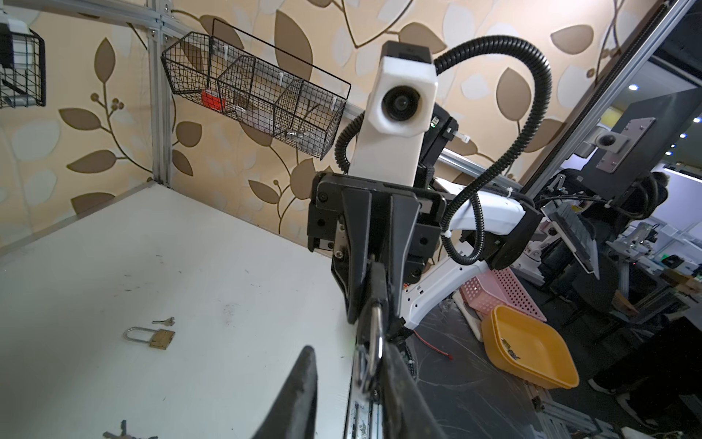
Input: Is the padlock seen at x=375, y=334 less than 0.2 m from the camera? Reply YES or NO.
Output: YES
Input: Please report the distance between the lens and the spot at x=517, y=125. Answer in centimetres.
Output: 61
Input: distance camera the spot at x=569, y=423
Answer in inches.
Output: 25
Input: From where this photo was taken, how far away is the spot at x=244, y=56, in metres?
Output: 0.60
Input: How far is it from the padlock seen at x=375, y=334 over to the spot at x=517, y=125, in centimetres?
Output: 71
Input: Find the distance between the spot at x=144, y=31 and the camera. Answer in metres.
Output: 0.59
